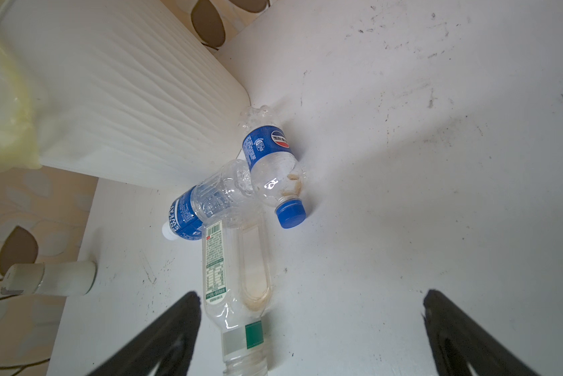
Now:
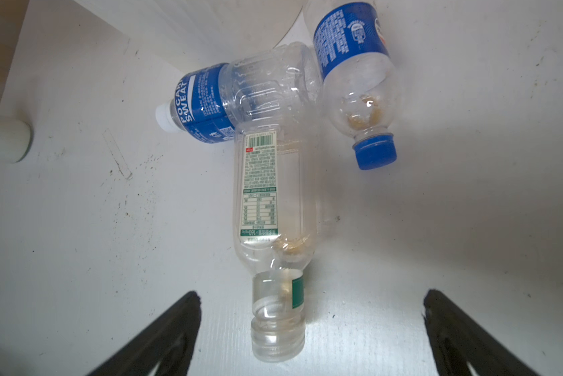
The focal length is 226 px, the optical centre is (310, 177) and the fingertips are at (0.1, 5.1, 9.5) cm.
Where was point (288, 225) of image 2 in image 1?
[232, 282]
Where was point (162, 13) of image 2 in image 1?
[154, 171]
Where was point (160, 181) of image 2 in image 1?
[173, 278]
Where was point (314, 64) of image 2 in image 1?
[245, 170]
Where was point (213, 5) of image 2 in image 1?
[183, 156]
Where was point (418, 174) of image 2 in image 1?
[330, 219]
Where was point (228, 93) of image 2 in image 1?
[196, 204]
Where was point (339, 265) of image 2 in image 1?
[291, 308]
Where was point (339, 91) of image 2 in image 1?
[260, 183]
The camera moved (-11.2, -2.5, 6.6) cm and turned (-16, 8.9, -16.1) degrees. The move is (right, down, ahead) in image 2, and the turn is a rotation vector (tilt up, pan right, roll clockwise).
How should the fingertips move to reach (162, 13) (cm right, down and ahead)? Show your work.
Match in image 1: (154, 171)
Lens distortion: small
With the camera's turn undone = (154, 171) rotated by (16, -8.9, 16.1) degrees = (99, 41)
Disparity in x = 99 - 162 = -63 px
Pixels from centre = 99 - 310 = -211 px
Depth = (focal length · move right - pixels from centre · move ahead) / disparity = (226 · (-11.2) - (-211) · 6.6) / (-63) = (-2531.2 - (-1392.6)) / (-63) = -1138.6 / (-63) = 18.1 cm
Right of the camera ≈ -11.9 cm
Down from the camera ≈ -12.2 cm
Offset = (right, down, depth) - fingertips = (-11.9, -12.2, 18.1) - (0.1, 5.1, 9.5) = (-12.0, -17.3, 8.6) cm
Between the fingers? no
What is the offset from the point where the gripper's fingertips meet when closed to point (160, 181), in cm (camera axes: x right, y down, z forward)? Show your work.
Match in image 1: (173, 278)
Lens distortion: small
With the camera's turn undone = (173, 278) rotated by (16, -8.9, 16.1) degrees = (114, 169)
Disparity in x = 114 - 160 = -46 px
Pixels from centre = 114 - 310 = -196 px
Depth = (focal length · move right - pixels from centre · move ahead) / disparity = (226 · (-11.2) - (-196) · 6.6) / (-46) = (-2531.2 - (-1293.6)) / (-46) = -1237.6 / (-46) = 26.9 cm
Right of the camera ≈ -18.0 cm
Down from the camera ≈ 0.4 cm
Offset = (right, down, depth) - fingertips = (-18.0, 0.4, 26.9) - (0.1, 5.1, 9.5) = (-18.1, -4.7, 17.4) cm
Between the fingers? no
